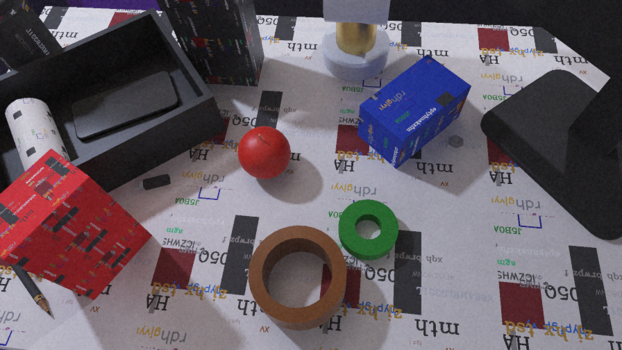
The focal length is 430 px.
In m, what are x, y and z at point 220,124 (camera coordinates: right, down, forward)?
(-0.126, -0.070, 0.600)

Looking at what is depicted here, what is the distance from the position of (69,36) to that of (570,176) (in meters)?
0.785

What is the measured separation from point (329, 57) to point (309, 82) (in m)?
0.047

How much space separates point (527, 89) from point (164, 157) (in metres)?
0.512

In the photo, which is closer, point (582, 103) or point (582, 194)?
point (582, 194)

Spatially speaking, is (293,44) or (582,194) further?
(293,44)

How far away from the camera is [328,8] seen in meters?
0.547

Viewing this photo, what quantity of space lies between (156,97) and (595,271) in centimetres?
61.3

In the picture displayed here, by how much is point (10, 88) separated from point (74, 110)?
0.081 m

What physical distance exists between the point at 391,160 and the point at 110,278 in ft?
1.233

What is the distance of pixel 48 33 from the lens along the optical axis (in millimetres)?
631

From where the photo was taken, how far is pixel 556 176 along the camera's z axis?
1.781 feet

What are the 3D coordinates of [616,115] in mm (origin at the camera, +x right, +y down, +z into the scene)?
(358, -69, 506)

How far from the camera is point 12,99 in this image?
61.1 cm

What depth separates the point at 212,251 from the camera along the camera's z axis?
53.1 cm

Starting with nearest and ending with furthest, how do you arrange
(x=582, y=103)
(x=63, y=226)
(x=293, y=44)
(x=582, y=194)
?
1. (x=63, y=226)
2. (x=582, y=194)
3. (x=582, y=103)
4. (x=293, y=44)

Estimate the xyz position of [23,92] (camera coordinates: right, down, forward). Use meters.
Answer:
(-0.406, -0.117, 0.613)

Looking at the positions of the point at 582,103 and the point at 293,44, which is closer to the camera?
the point at 582,103

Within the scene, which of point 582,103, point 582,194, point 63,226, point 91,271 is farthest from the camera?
point 582,103

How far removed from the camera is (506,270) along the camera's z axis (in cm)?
50.1

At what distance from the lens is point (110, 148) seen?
52.1 cm

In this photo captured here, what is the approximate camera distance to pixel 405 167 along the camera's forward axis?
572mm

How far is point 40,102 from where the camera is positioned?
605mm
